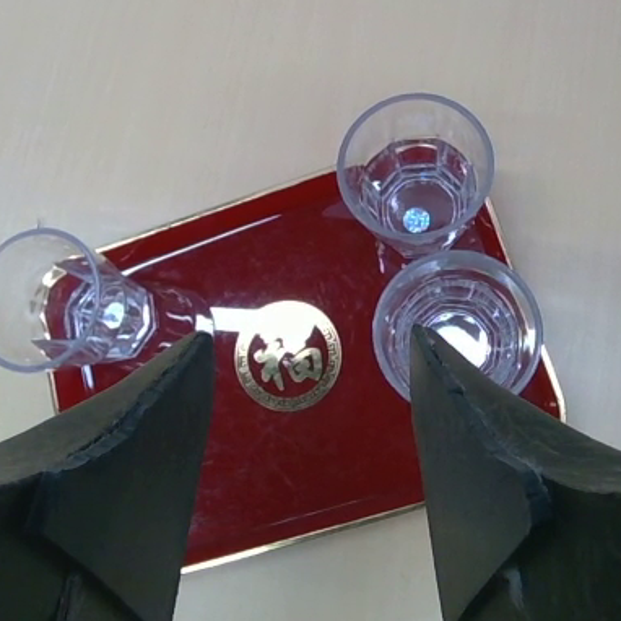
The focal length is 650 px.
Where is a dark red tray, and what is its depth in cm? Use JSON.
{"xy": [317, 459], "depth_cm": 31.3}
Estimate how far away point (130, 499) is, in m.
0.086
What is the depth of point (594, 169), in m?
0.321
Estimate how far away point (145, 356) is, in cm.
33.9
